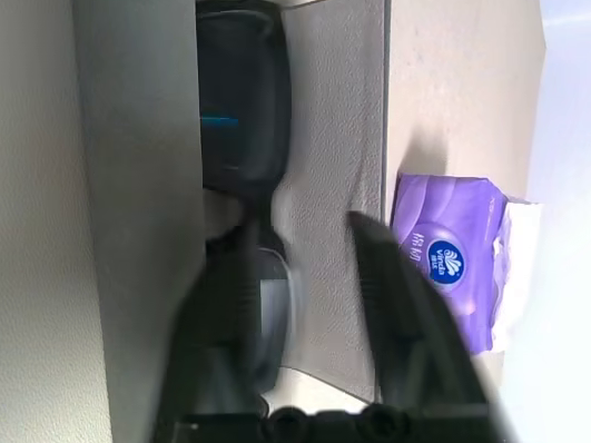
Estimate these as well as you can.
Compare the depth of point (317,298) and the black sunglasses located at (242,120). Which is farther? Point (317,298)
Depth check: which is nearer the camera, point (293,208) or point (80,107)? Point (80,107)
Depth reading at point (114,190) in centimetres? 11.7 centimetres
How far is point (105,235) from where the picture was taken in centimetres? 12.2 centimetres
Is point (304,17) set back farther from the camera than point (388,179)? No
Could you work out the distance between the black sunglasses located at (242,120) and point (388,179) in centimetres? 18.8 centimetres
